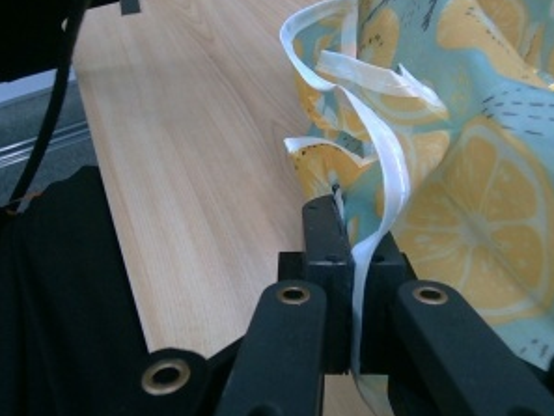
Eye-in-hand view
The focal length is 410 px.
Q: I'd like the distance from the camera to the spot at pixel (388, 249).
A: 84 millimeters
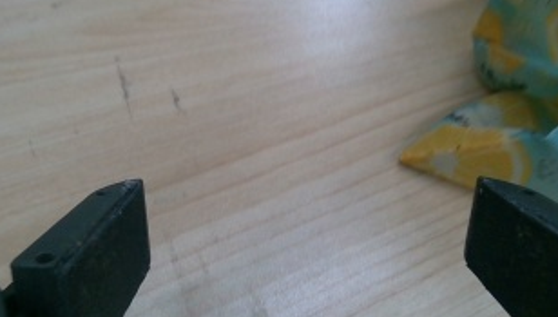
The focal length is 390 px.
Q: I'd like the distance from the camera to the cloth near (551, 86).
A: 165 millimeters
